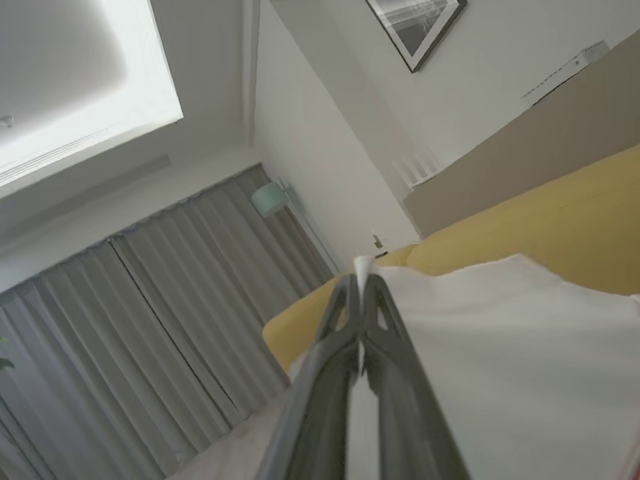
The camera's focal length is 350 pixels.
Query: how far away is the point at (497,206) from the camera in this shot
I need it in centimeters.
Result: The point at (497,206) sits about 106.6 cm away.
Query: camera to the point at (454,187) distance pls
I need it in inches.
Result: It's about 55.7 in away.
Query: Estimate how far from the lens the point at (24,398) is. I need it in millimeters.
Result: It's about 2920 mm away.
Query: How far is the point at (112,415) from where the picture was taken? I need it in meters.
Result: About 3.011 m from the camera.
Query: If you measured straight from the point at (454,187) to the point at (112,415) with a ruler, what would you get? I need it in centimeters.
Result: That's roughly 328.5 cm.
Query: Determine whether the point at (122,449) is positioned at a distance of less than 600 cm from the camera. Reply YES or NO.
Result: YES
